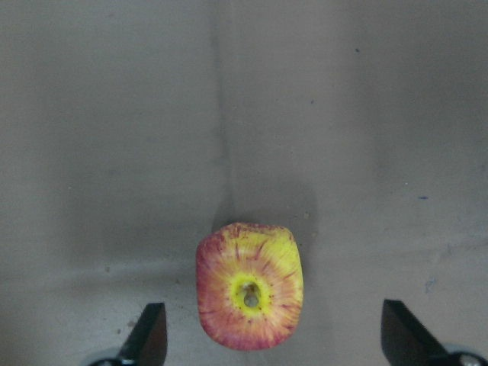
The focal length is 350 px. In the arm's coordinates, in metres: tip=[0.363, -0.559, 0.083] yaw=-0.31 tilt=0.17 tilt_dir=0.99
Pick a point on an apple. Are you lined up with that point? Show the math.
Apple: pixel (249, 278)
Where the gripper would land: (268, 301)
Offset right in the image ≈ -0.009 m
Offset up in the image ≈ 0.012 m
Image right, in the arm's axes = (cos(yaw), sin(yaw)) = (cos(-0.31), sin(-0.31)) = (0.952, -0.305)
Image up, in the arm's axes = (-sin(yaw), cos(yaw)) = (0.305, 0.952)
Move = offset right * image right + offset up * image up = -0.009 * (0.952, -0.305) + 0.012 * (0.305, 0.952) = (-0.005, 0.014) m
Target = tip + move = (0.363, -0.559) + (-0.005, 0.014) = (0.358, -0.545) m
Distance to move = sqrt((-0.005)^2 + 0.014^2) = 0.015 m
Lined up (within 0.02 m)? 0.015 < 0.02, so yes
